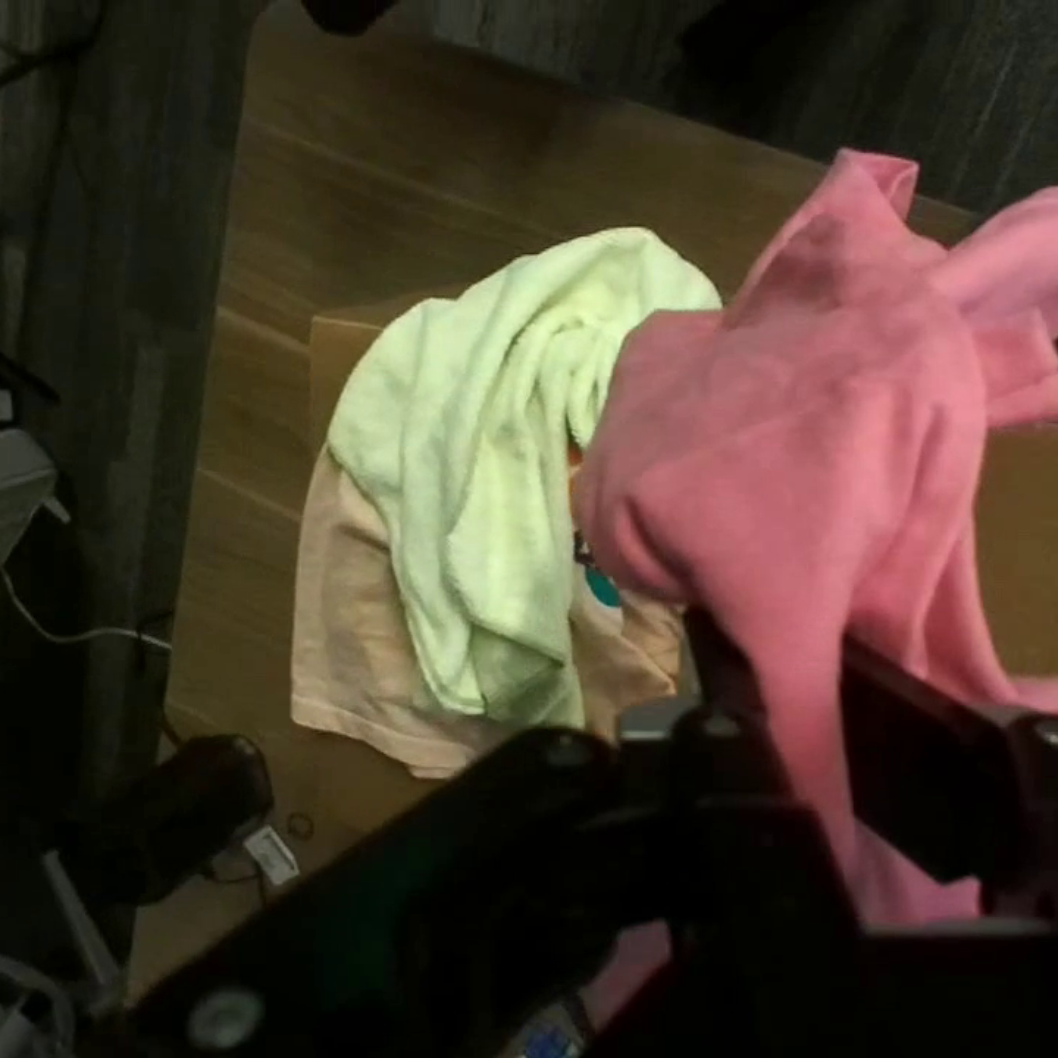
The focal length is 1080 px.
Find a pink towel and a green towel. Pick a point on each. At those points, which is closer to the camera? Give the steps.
Pink towel: pixel (803, 409), depth: about 16.2 cm
Green towel: pixel (476, 387), depth: about 55.6 cm
Depths: 16.2 < 55.6
Answer: pink towel
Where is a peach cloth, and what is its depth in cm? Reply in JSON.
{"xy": [359, 695], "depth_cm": 71.8}
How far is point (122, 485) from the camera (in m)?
2.213
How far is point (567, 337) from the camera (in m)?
0.553
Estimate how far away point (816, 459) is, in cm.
15.7
